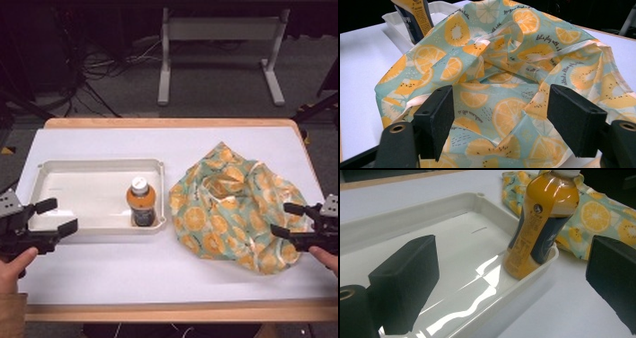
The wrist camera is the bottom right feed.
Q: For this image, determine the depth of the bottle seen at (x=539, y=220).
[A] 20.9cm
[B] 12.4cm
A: [A] 20.9cm
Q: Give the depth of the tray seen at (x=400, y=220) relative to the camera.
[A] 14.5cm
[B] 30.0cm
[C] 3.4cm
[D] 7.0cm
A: [B] 30.0cm
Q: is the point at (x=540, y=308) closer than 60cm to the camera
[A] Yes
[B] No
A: [A] Yes
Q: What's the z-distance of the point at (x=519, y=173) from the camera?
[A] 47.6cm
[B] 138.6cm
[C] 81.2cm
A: [A] 47.6cm
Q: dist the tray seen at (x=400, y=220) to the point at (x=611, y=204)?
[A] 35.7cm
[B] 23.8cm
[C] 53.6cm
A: [A] 35.7cm
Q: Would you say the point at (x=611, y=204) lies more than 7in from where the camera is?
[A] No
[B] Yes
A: [B] Yes
